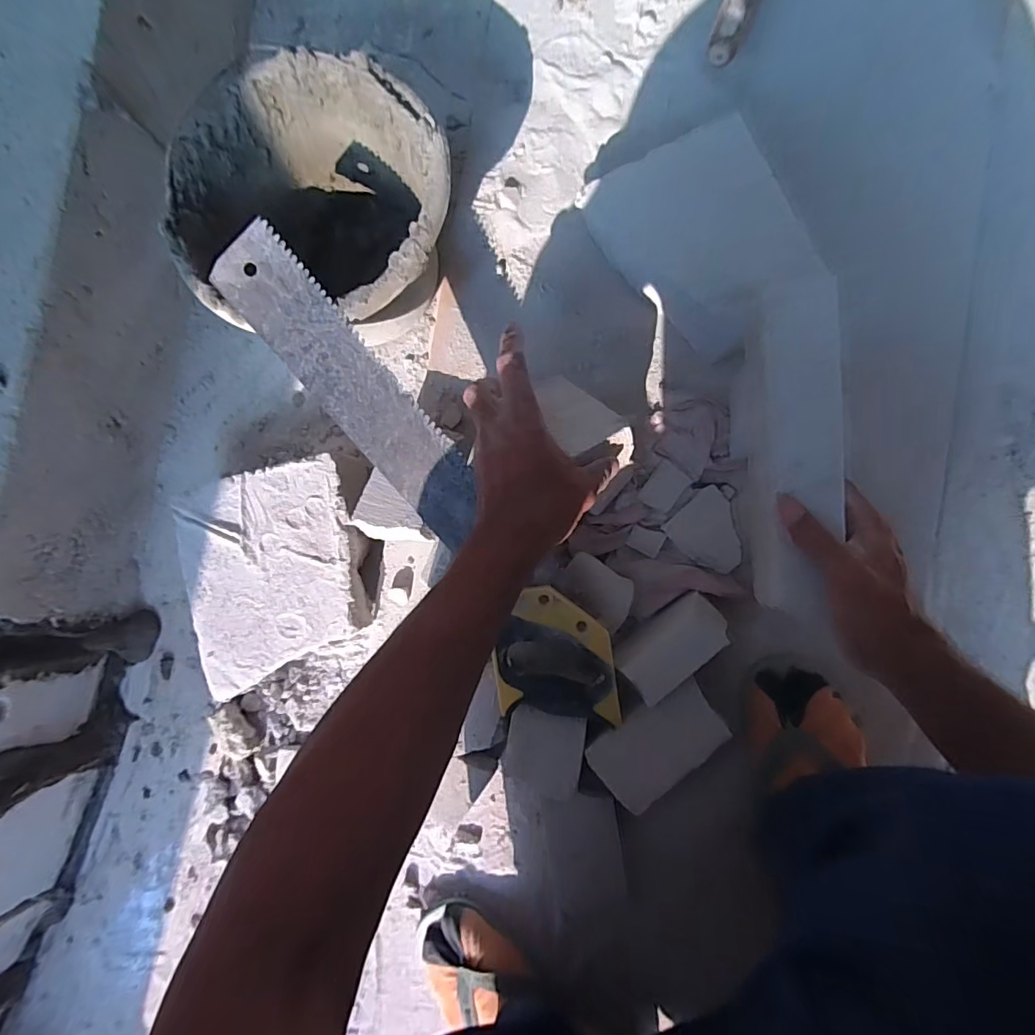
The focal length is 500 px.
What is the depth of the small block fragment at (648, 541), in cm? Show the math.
Edges: (629, 531), (662, 548)
Physical size ≈ 3.7 cm
Apparent size = sqrt((662 - 629)^2 + (548 - 531)^2) = 37 px
Distance = focal length * physical size / apparent size = 500 * 3.7 / 37 = 50.0 cm
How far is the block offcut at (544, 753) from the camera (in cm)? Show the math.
Edges: (563, 716), (546, 798)
Physical size ≈ 8.4 cm
Apparent size = sqrt((563 - 546)^2 + (798 - 716)^2) = 84 px
Distance = focal length * physical size / apparent size = 500 * 8.4 / 84 = 50.0 cm
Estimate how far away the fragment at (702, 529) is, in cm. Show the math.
Edges: (682, 506), (740, 563)
Physical size ≈ 8.3 cm
Apparent size = sqrt((740 - 682)^2 + (563 - 506)^2) = 81 px
Distance = focal length * physical size / apparent size = 500 * 8.3 / 81 = 51.2 cm
